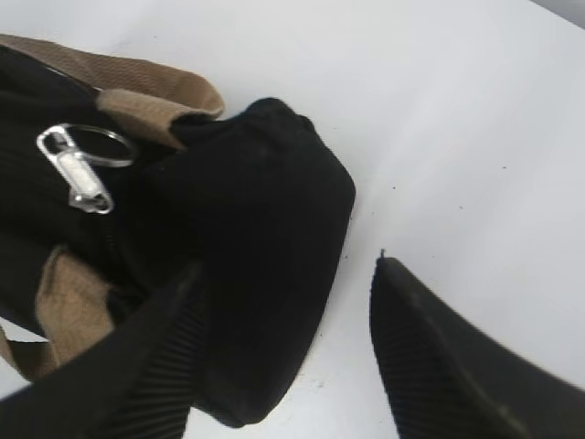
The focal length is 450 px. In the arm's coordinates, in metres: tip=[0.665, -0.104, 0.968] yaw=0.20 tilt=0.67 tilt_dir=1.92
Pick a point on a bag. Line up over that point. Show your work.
Bag: pixel (175, 299)
Spot straight below the gripper: (317, 303)
Gap right in the picture ≈ -0.022 m
Gap up in the picture ≈ -0.001 m
Picture right, in the arm's axes = (cos(yaw), sin(yaw)) = (cos(0.20), sin(0.20)) = (0.980, 0.199)
Picture up, in the arm's axes = (-sin(yaw), cos(yaw)) = (-0.199, 0.980)
Move = gap right × picture right + gap up × picture up = -0.022 × (0.980, 0.199) + (-0.001) × (-0.199, 0.980) = (-0.021, -0.005) m
New position = tip + move = (0.665, -0.104) + (-0.021, -0.005) = (0.644, -0.109) m
Length of the move = √((-0.021)² + (-0.005)²) = 0.022 m
Already lined up (within 0.02 m)? 0.022 ≥ 0.02, so no
